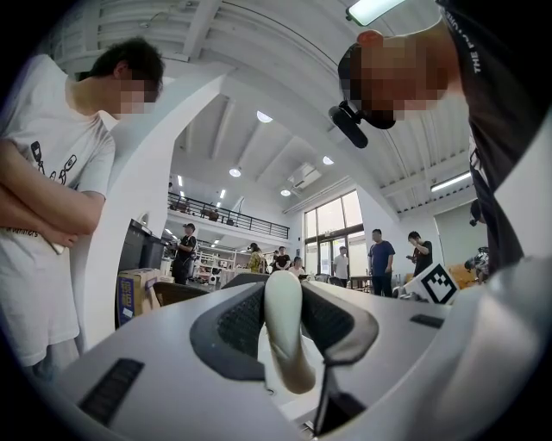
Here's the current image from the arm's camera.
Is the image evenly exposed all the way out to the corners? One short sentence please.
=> No, the corners fall off to black from the fisheye lens.
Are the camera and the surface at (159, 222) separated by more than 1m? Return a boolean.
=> true
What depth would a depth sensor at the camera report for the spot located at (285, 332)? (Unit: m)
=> 0.07m
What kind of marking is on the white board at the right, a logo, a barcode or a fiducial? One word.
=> Fiducial
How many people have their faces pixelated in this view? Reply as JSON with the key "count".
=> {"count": 2}
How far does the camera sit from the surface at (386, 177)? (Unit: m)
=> 2.12m
